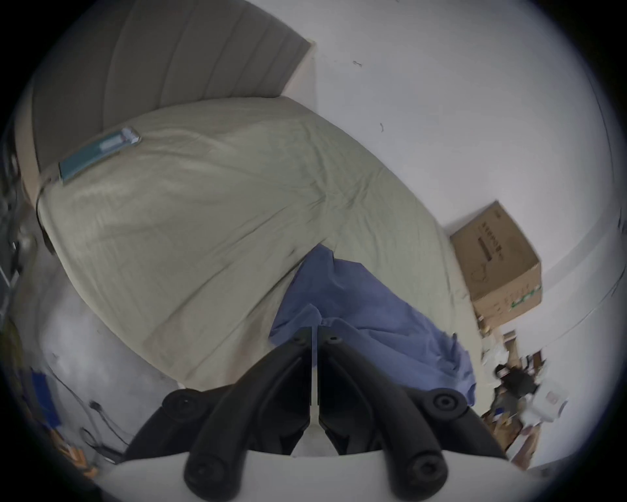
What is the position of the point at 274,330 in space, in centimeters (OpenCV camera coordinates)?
(-4.2, 8.3, 18.1)

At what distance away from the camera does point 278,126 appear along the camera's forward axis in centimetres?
47.2

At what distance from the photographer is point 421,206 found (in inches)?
39.20

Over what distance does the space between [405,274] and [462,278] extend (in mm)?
778

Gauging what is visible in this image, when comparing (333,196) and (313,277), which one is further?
(333,196)

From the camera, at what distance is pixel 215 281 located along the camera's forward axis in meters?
0.17

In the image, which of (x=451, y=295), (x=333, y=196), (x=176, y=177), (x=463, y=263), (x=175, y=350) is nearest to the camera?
(x=175, y=350)

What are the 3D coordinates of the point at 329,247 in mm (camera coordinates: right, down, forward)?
(26, -8, 306)

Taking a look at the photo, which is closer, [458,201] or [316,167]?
[316,167]

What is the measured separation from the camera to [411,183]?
103.0 centimetres

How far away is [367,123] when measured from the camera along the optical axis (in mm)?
867

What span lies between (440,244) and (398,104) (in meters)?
0.80

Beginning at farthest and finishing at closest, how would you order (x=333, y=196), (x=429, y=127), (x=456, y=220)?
1. (x=456, y=220)
2. (x=429, y=127)
3. (x=333, y=196)

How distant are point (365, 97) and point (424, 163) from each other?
51.9 cm

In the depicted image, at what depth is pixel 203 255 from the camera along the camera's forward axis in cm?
18.1

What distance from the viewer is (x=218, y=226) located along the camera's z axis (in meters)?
0.21

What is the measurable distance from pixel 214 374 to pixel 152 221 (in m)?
0.18

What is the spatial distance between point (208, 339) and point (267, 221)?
17.5 cm

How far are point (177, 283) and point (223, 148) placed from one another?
0.27 metres

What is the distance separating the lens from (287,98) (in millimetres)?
807

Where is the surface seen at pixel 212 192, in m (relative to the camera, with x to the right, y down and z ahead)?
(-0.143, -0.084, 0.229)

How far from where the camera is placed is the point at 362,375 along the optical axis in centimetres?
6.1

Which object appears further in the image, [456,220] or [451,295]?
[456,220]
